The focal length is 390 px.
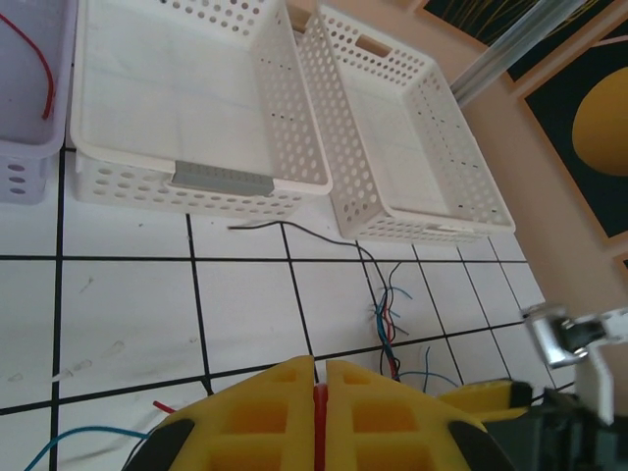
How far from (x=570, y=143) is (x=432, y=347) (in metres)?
0.50

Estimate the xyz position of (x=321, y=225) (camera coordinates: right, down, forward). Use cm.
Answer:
(1.1, -1.4, 44.4)

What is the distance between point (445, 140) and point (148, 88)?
0.45 metres

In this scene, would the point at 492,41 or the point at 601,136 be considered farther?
the point at 492,41

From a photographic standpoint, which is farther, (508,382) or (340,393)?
(508,382)

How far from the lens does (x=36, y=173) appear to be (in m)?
0.25

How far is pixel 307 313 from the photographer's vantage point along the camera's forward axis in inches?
14.91

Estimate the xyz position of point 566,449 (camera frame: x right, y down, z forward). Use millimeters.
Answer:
(151, 126, 227)

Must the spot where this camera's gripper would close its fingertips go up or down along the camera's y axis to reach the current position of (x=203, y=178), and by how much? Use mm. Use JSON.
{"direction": "up", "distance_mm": 78}

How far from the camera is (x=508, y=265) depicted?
638mm

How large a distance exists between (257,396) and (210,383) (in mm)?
252

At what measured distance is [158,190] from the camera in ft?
1.00

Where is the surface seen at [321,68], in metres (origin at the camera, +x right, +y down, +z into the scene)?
(0.012, -0.219, 0.500)

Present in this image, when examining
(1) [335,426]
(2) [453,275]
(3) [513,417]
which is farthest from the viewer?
(2) [453,275]

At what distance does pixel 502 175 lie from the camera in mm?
785

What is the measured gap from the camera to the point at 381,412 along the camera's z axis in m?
0.07

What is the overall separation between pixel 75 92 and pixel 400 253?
0.38 m

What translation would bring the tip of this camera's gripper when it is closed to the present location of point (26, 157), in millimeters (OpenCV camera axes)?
(-168, -81, 130)

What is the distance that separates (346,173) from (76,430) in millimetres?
339

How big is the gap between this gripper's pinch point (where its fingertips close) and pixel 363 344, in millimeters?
318

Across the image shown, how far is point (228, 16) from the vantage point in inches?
18.56

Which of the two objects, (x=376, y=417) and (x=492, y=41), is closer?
(x=376, y=417)

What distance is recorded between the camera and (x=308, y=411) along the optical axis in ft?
0.22

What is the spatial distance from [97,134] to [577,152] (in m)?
0.74

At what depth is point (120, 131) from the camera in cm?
35.4

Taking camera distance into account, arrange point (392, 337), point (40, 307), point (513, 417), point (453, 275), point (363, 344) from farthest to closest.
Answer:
point (453, 275), point (392, 337), point (363, 344), point (40, 307), point (513, 417)

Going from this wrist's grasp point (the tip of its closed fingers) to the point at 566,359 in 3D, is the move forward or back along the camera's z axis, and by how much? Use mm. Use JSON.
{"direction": "forward", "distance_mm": 156}
